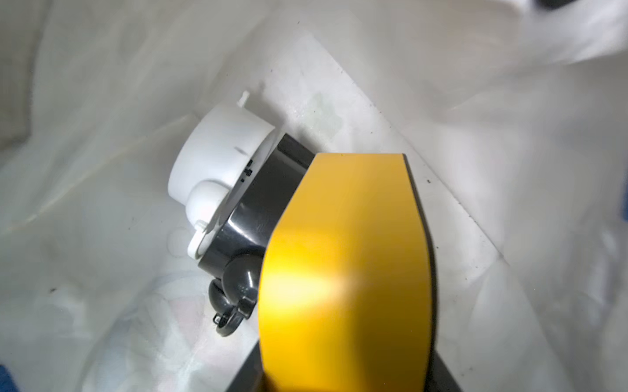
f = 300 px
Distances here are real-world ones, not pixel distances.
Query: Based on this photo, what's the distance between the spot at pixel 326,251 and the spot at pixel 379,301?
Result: 1.6 centimetres
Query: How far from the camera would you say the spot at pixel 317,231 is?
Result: 7.4 centimetres
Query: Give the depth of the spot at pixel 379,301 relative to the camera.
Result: 6.5 centimetres
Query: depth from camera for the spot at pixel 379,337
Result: 6.6 centimetres
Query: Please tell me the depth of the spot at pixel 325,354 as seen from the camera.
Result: 6.9 centimetres
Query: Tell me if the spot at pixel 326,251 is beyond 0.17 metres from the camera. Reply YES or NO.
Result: NO
